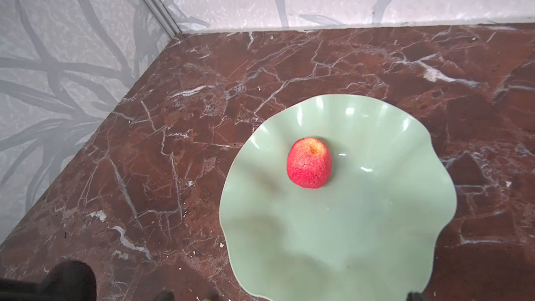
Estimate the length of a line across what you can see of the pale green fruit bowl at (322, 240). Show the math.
Physical span ≈ 21.2 cm
Opposite edges: (227, 247), (446, 170)
Span in the image = √((446 − 227)² + (247 − 170)²) = 232 px
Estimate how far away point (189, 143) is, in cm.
42.9
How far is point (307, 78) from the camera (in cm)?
40.8
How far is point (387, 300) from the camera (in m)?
0.172
